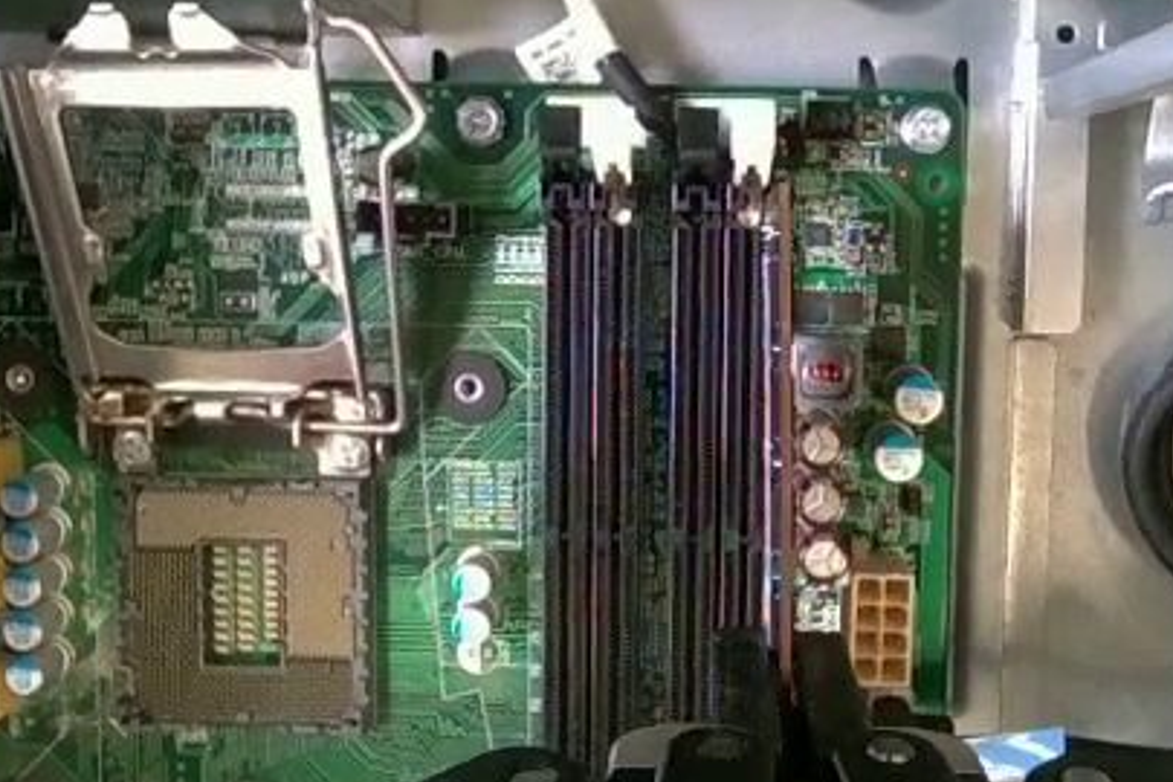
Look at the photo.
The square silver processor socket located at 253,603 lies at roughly 19.0 cm from the camera.
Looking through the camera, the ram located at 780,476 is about 18.1 cm away.
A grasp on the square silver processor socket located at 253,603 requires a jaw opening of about 4.0 cm.
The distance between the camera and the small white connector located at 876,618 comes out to 18.1 cm.
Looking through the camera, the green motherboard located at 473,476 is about 18.9 cm away.
